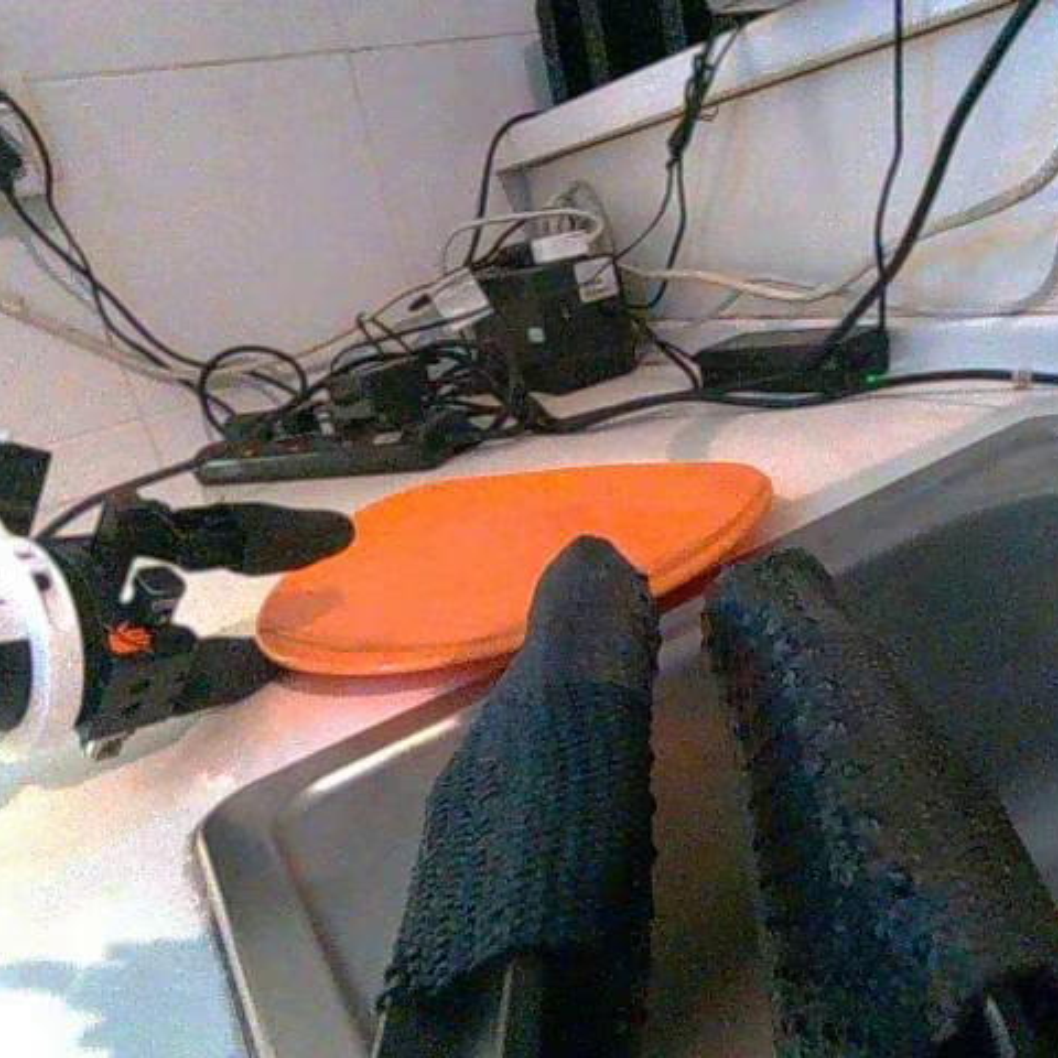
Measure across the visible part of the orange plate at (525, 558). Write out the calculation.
Actual size ≈ 21.9 cm
Opposite edges: (265, 605), (760, 517)
Size in the image = √((760 - 265)² + (605 - 517)²) = 503 px
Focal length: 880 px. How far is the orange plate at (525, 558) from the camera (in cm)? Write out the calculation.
Depth = focal length · actual size / size in the image = 880 · 21.9 / 503 = 38.3 cm
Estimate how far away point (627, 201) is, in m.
0.782
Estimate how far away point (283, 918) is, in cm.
21.3
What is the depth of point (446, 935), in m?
0.057
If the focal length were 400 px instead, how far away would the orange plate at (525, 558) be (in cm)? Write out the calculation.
Depth = focal length · actual size / size in the image = 400 · 21.9 / 503 = 17.4 cm
